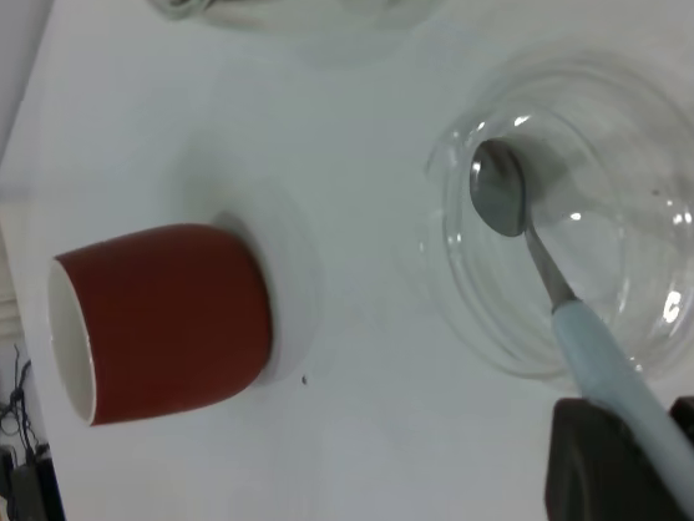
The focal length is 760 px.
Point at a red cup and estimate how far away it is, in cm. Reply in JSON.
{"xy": [161, 309], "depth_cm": 33.6}
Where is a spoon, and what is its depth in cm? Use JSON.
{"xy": [687, 482], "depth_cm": 11.8}
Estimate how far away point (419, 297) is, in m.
0.272
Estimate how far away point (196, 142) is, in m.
0.411
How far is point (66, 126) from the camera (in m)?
0.619
